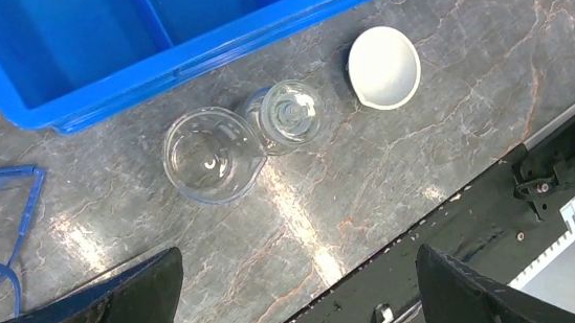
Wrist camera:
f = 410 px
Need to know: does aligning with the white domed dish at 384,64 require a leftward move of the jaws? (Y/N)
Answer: N
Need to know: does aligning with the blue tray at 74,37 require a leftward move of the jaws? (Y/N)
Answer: Y
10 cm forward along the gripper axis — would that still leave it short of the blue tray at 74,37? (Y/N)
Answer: Y
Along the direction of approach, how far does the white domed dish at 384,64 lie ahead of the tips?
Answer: About 0.222 m.
